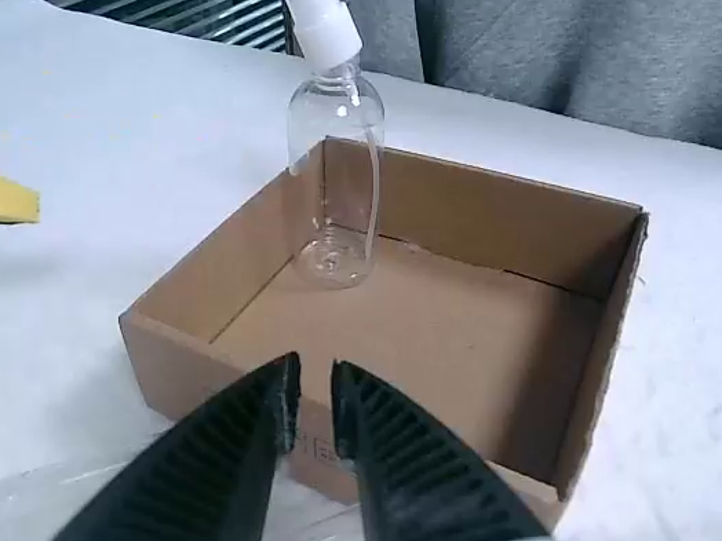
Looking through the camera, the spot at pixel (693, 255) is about 0.340 m away.
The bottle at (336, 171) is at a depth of 0.295 m.
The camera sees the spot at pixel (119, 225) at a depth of 0.353 m.
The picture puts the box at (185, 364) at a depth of 0.214 m.
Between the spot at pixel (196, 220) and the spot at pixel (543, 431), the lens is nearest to the spot at pixel (543, 431).
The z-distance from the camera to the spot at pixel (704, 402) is 0.263 m.
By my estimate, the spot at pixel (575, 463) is 0.182 m from the camera.
